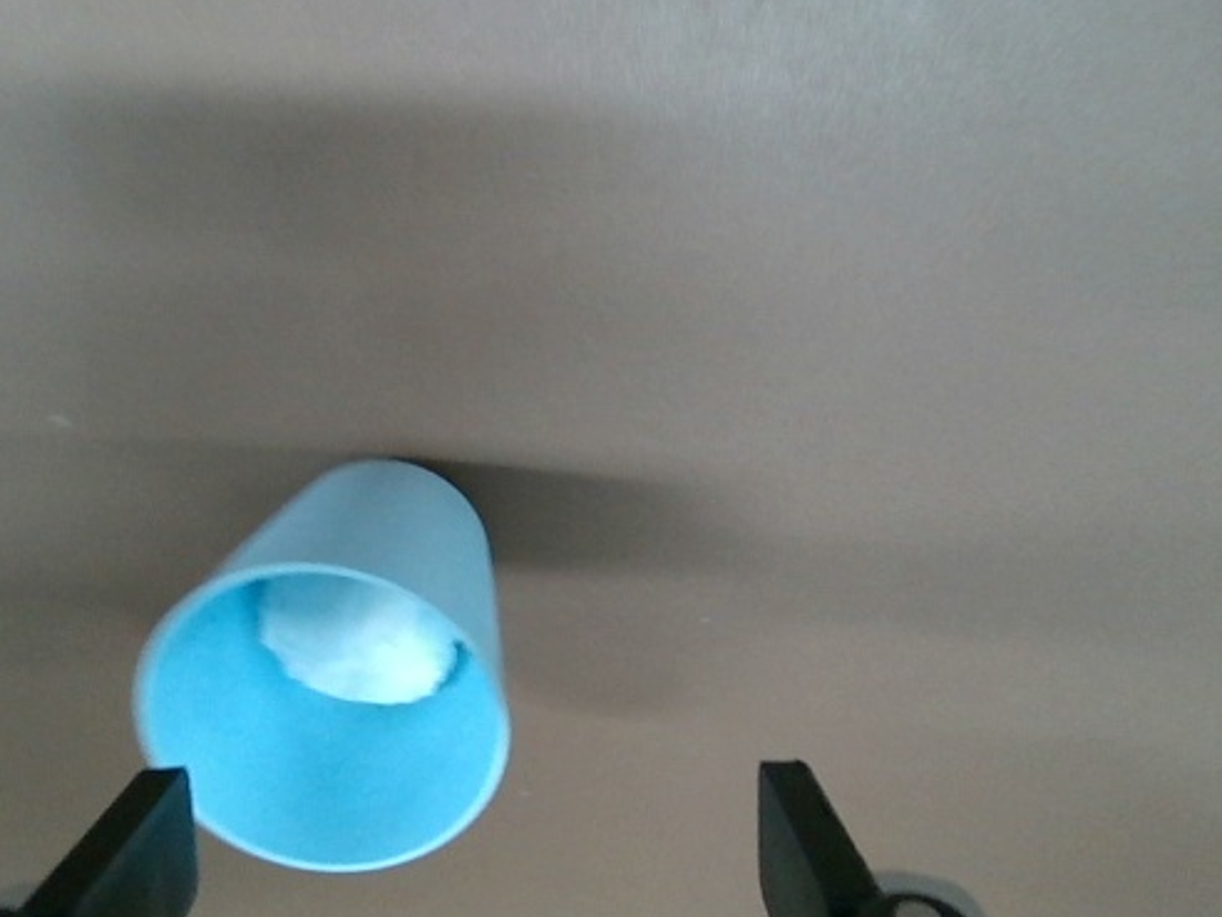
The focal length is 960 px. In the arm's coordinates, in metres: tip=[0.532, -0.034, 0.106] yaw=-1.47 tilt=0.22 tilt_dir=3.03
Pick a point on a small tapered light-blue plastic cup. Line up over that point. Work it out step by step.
Small tapered light-blue plastic cup: at (314, 781)
Where the gripper would land: (495, 662)
Offset right in the picture ≈ -0.047 m
Offset up in the picture ≈ -0.049 m
Picture right, in the arm's axes = (cos(yaw), sin(yaw)) = (cos(-1.47), sin(-1.47)) = (0.101, -0.995)
Picture up, in the arm's axes = (-sin(yaw), cos(yaw)) = (0.995, 0.101)
Move = offset right * picture right + offset up * picture up = -0.047 * (0.101, -0.995) + (-0.049) * (0.995, 0.101) = (-0.054, 0.042) m
New position = tip + move = (0.532, -0.034) + (-0.054, 0.042) = (0.478, 0.008) m
Distance to move = sqrt((-0.054)^2 + 0.042^2) = 0.068 m
Lined up before the move (within 0.02 m)? 0.068 >= 0.02, so no
